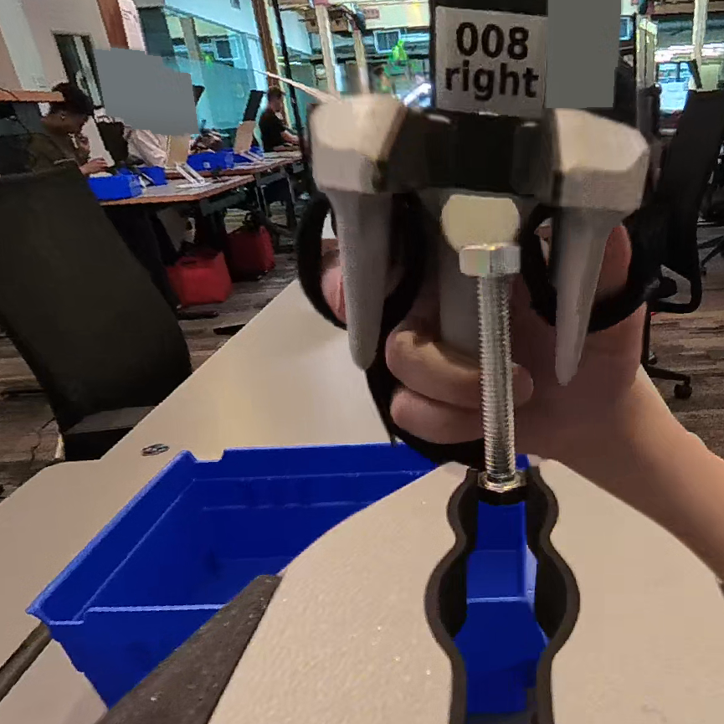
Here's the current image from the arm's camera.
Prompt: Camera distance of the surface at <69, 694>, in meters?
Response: 0.475

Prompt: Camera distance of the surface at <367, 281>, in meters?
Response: 0.166

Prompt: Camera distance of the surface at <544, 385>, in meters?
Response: 0.236

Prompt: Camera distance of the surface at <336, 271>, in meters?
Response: 0.202

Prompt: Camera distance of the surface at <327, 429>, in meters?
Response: 0.948

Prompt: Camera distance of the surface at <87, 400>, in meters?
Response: 1.413

